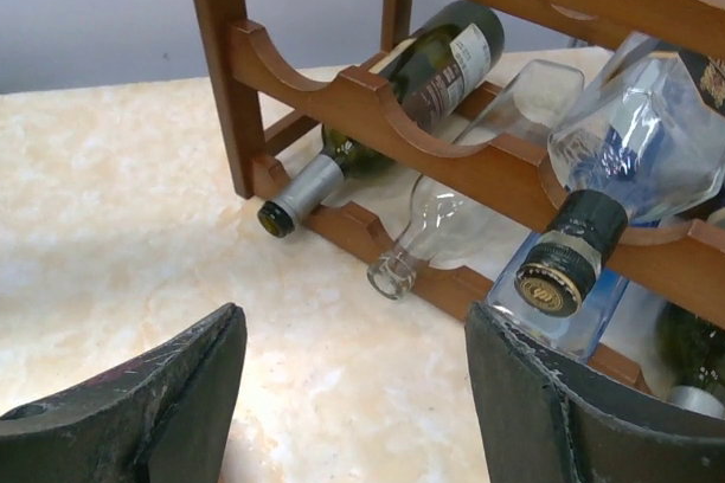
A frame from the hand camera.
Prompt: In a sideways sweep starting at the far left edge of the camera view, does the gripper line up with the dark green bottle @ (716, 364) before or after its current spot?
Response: After.

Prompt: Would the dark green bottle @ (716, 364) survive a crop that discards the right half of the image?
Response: No.

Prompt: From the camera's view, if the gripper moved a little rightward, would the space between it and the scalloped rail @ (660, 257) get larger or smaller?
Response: Smaller.

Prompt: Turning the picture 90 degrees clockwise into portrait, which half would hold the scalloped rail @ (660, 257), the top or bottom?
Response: Bottom.

